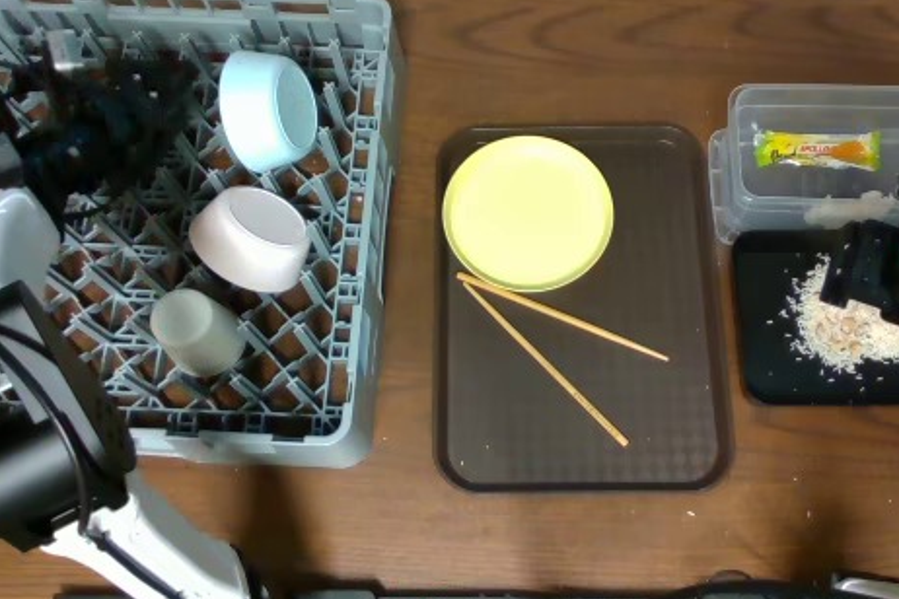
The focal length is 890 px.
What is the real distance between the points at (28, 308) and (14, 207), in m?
0.167
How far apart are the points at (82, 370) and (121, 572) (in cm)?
14.7
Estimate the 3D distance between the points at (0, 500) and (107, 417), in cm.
7.0
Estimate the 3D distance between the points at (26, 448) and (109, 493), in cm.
5.4
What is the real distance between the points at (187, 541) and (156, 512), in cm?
4.8
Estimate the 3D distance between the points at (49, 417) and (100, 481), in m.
0.048
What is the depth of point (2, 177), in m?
0.659
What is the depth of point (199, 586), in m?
0.632
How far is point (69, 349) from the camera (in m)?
0.518
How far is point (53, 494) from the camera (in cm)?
49.4
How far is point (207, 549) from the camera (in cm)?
67.1
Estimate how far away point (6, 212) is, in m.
0.608
